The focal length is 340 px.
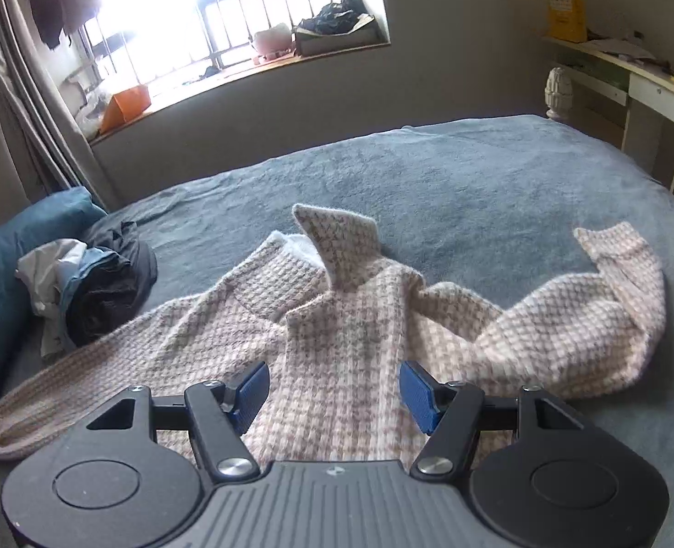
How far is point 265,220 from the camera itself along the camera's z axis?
574 mm

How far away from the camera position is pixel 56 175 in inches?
39.74

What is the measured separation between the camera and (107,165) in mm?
1284

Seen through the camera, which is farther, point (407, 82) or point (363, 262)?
point (407, 82)

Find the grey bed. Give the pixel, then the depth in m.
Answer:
[476,174], 0.543 m

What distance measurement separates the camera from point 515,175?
1.706ft

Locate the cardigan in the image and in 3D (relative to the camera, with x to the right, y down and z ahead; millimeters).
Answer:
(339, 339), at (2, 63, 329)

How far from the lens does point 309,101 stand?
124.3 centimetres

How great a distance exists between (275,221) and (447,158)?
0.340 meters

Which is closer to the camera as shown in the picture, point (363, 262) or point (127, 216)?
point (363, 262)

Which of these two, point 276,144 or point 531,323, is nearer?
point 531,323

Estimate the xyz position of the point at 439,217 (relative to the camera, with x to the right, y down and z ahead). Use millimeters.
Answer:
(148, -83, 478)

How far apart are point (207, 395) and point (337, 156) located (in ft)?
2.228

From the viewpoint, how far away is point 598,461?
0.146 feet

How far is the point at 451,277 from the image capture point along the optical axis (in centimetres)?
39.5

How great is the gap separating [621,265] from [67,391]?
78.8cm

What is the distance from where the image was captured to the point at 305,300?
39.4cm

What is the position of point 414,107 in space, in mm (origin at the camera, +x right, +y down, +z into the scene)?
(319, -691, 1275)

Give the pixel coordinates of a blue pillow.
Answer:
[13,247]

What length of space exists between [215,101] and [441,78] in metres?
0.920
